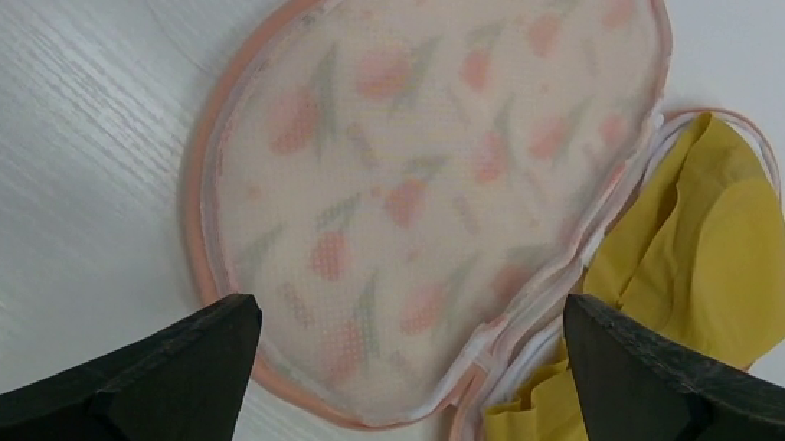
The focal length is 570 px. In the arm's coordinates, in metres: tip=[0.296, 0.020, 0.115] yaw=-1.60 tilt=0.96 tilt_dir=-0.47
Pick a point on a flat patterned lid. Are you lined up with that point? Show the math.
Flat patterned lid: at (428, 137)
Going straight down, the gripper lands at: (287, 270)
Gap right in the image ≈ 0.067 m
Gap up in the image ≈ 0.059 m
Image right, in the arm's axes = (cos(yaw), sin(yaw)) = (cos(-1.60), sin(-1.60)) = (-0.029, -1.000)
Image up, in the arm's axes = (-sin(yaw), cos(yaw)) = (1.000, -0.029)
Move = gap right * image right + gap up * image up = 0.067 * (-0.029, -1.000) + 0.059 * (1.000, -0.029) = (0.057, -0.069) m
Goal = tip + move = (0.296, 0.020) + (0.057, -0.069) = (0.353, -0.049) m
Distance to move = sqrt(0.057^2 + (-0.069)^2) = 0.089 m
Lined up (within 0.02 m)? 0.089 >= 0.02, so no
